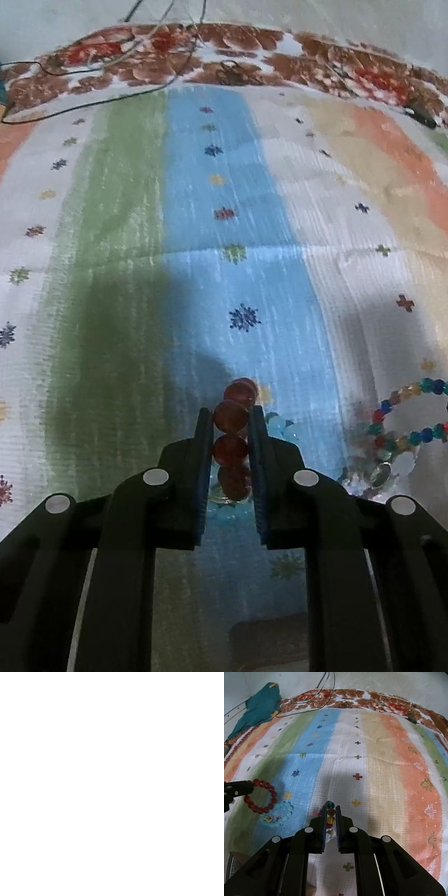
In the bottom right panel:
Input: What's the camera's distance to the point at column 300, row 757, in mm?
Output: Somewhere near 267 mm.
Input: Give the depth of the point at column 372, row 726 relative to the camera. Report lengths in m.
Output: I'd say 0.351 m.
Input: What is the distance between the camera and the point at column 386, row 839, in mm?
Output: Maybe 65 mm.
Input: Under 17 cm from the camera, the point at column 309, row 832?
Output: Yes.
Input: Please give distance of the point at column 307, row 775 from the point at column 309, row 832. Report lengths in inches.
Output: I'd say 6.9 in.
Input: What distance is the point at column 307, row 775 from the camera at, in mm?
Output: That's 231 mm.
